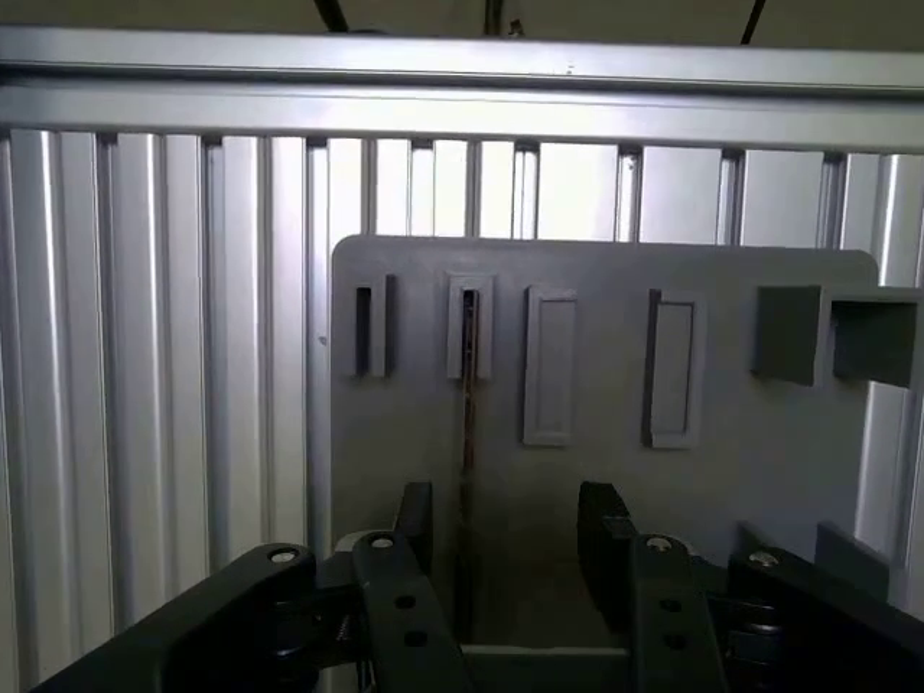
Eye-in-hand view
Q1. Tell me the actual length of the rectangular block at pixel (550, 306). [cm] No need to be exact. Return JSON.
A1. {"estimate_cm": 6}

Q2. Set the gripper width for the rectangular block at pixel (550, 306): how wide is it, in cm? No need to be exact. Return JSON.
A2. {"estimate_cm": 2}

Q3. So how far away from us is the rectangular block at pixel (550, 306) in this picture, in cm? No need to be exact. Return JSON.
A3. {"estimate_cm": 21}

